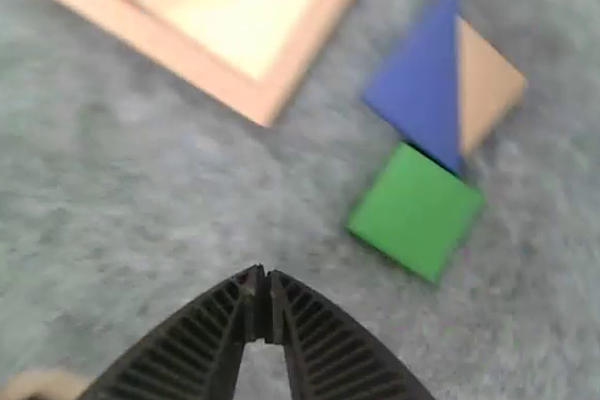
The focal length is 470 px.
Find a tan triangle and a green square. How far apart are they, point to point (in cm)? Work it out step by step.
Tan triangle: pixel (489, 84), depth ≈ 16.1 cm
Green square: pixel (416, 212), depth ≈ 16.4 cm
Offset across the image ≈ 5.0 cm
Depth offset = 16.4 - 16.1 = 0.3 cm
Total distance = sqrt(offset across the image^2 + depth offset^2) = sqrt(5.0^2 + 0.3^2) = 5.0 cm
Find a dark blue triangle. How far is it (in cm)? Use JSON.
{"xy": [425, 82], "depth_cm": 15.8}
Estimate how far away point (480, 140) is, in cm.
17.2
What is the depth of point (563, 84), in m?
0.172
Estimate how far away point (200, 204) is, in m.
0.158
